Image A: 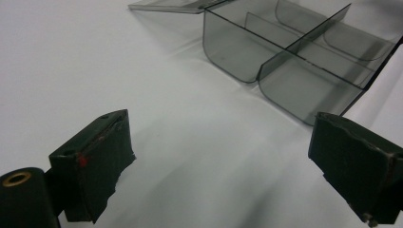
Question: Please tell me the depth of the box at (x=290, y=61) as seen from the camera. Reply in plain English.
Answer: The camera is 0.131 meters from the box at (x=290, y=61).

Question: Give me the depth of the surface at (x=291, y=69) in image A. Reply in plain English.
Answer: Looks like 0.134 meters.

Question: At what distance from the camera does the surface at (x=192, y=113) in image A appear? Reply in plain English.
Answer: The surface at (x=192, y=113) in image A sits about 0.152 meters away.

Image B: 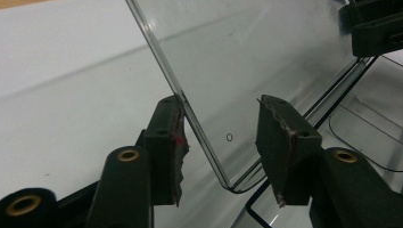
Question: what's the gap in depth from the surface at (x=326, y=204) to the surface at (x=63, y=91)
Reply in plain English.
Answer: The gap is 0.110 meters.

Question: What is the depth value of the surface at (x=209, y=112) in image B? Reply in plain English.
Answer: 0.109 meters.

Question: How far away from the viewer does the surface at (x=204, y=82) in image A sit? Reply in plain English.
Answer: About 0.174 meters from the camera.

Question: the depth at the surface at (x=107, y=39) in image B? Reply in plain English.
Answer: 0.228 meters from the camera.

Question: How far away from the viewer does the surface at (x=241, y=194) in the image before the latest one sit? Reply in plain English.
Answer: It's about 0.117 meters away.

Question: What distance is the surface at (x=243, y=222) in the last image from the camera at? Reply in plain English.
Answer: Around 0.099 meters.

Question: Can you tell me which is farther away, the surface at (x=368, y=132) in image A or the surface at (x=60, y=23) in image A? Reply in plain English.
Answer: Farther: the surface at (x=60, y=23) in image A

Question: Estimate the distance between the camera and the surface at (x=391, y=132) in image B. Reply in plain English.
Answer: Around 0.200 meters.

